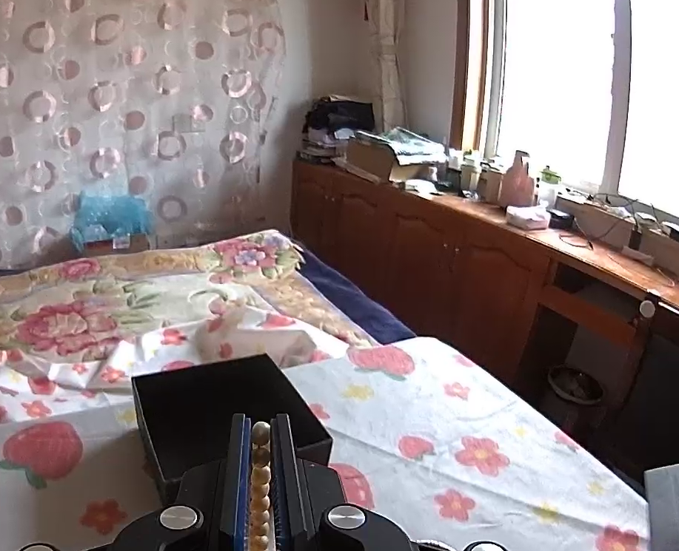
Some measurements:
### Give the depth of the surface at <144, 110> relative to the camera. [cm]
187.7

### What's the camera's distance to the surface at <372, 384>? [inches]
19.2

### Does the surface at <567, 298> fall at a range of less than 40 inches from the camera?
No.

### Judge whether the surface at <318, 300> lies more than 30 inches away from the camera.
Yes.

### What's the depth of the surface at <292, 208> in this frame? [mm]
2504

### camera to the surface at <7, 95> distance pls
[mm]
1456

